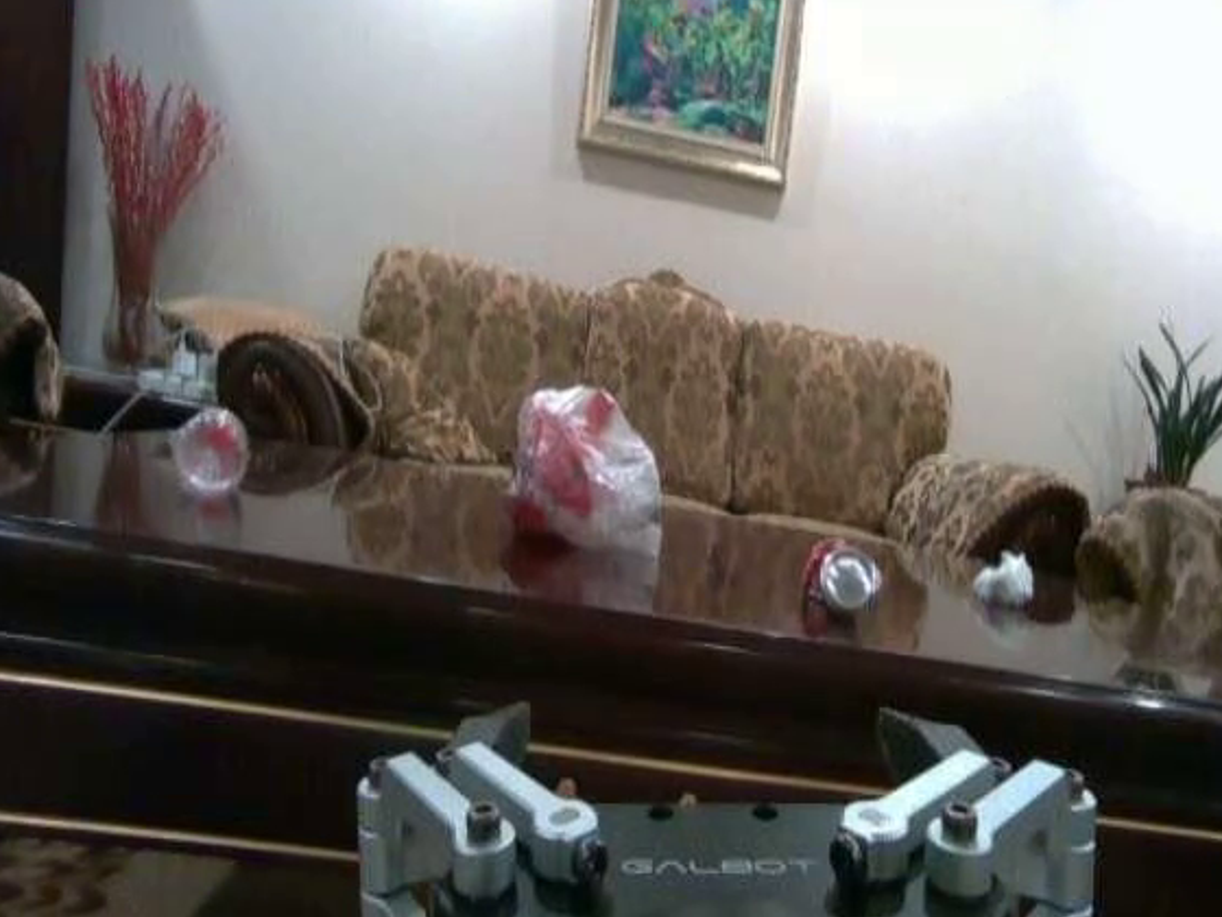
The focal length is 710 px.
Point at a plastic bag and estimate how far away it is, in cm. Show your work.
Location: (588, 485)
Endpoints: (516, 470), (657, 470)
Apparent size = 657 - 516 = 141 px
True size ≈ 16.4 cm
Distance = focal length · true size / apparent size = 710 · 16.4 / 141 = 82.6 cm
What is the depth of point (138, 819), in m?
0.627
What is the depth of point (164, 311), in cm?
216.5
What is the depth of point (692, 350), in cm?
246.4
